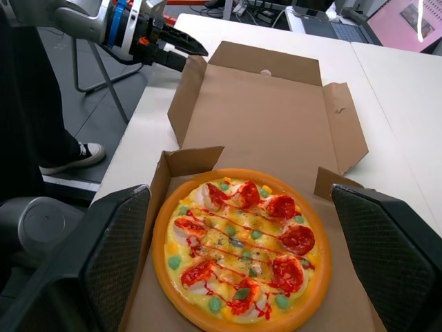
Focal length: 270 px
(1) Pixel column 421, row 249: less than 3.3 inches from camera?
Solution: yes
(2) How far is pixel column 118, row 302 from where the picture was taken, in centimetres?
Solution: approx. 7.0 centimetres
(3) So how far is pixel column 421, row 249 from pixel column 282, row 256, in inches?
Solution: approx. 7.7 inches
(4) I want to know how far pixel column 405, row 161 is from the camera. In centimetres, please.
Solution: approx. 38.4 centimetres
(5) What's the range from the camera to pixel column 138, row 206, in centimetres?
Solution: approx. 9.0 centimetres
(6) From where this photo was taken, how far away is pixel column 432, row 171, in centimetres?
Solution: approx. 37.9 centimetres
